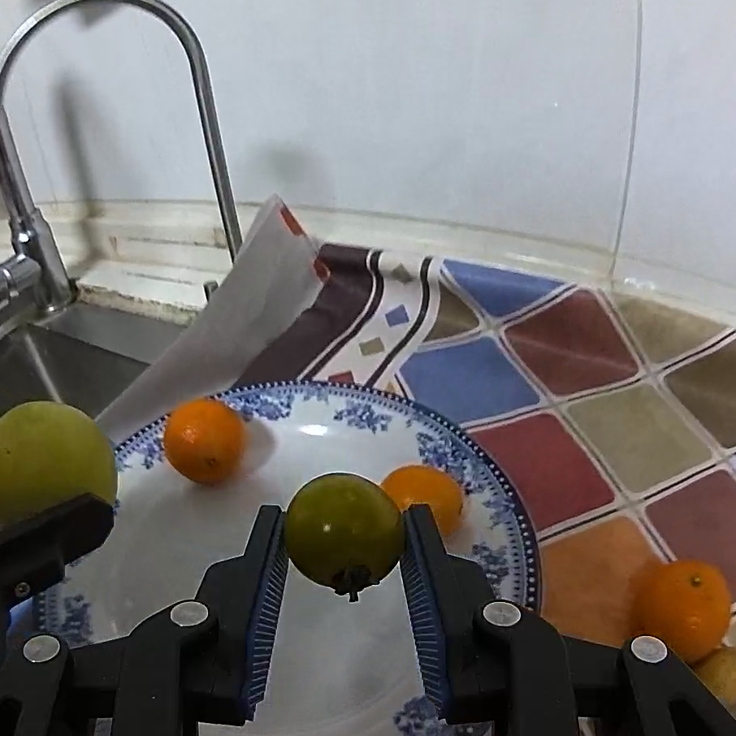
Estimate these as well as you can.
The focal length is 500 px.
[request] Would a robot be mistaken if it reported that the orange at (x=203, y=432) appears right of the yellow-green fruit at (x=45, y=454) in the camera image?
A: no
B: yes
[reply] A
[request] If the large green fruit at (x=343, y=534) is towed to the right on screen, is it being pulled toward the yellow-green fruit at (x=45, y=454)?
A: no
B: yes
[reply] A
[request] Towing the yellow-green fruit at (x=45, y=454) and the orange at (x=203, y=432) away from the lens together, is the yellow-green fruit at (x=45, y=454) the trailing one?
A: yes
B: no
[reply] A
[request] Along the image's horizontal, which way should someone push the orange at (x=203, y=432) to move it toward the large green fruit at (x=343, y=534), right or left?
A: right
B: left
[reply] A
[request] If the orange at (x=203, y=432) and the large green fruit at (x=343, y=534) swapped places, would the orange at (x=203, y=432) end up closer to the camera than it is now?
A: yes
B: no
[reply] A
